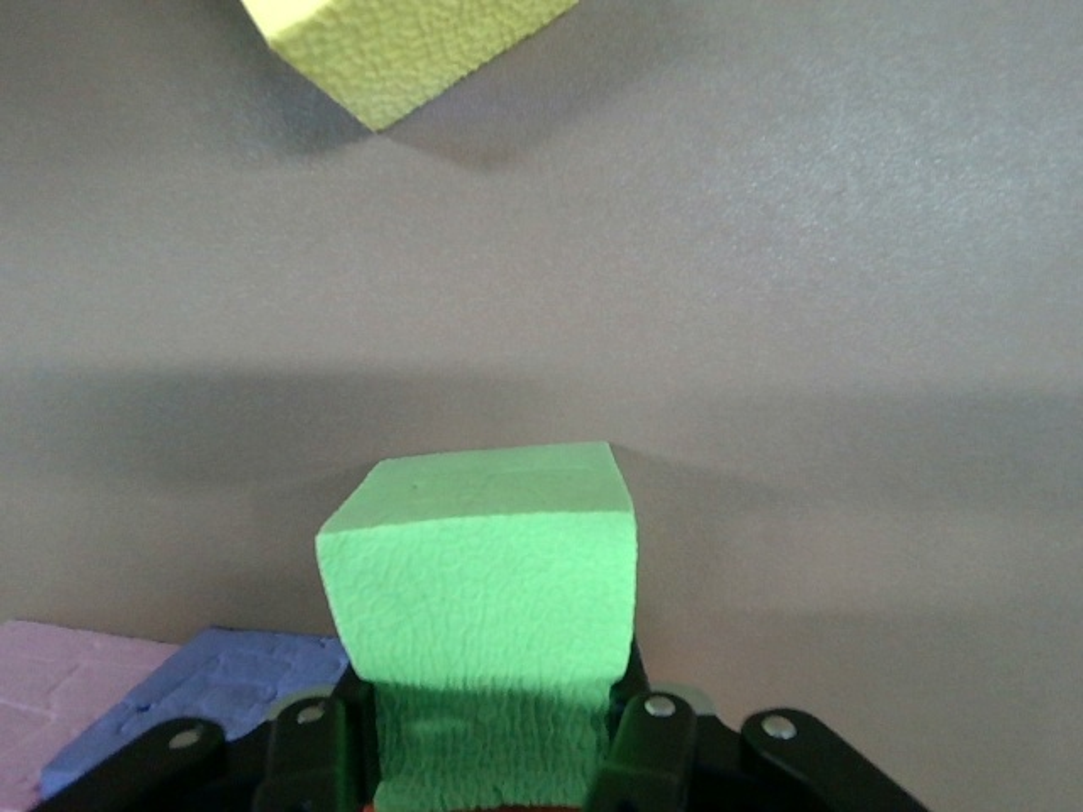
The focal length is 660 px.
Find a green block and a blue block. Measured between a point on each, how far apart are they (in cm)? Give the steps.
Green block: pixel (479, 567), depth ≈ 12.1 cm
Blue block: pixel (227, 677), depth ≈ 16.5 cm
Difference across the image ≈ 7.9 cm
Depth difference = 16.5 - 12.1 = 4.4 cm
Straight-line distance = sqrt(difference across the image^2 + depth difference^2) = sqrt(7.9^2 + 4.4^2) = 9.0 cm
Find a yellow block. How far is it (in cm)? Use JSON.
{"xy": [381, 58], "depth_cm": 13.0}
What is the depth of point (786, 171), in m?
0.162
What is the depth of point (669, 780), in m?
0.089
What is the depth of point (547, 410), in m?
0.176
